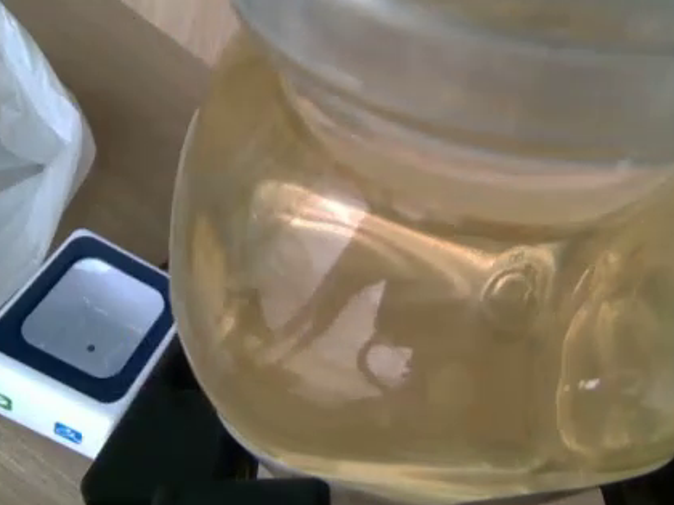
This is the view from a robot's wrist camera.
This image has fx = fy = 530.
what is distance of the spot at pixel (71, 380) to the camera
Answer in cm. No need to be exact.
31 cm.
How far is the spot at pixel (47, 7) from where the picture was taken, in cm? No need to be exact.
59 cm.
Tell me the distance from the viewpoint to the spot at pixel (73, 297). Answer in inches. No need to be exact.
13 in.
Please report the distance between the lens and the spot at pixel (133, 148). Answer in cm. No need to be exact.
51 cm.
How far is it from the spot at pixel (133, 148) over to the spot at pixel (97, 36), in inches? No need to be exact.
7 in.
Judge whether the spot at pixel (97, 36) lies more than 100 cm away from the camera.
No.
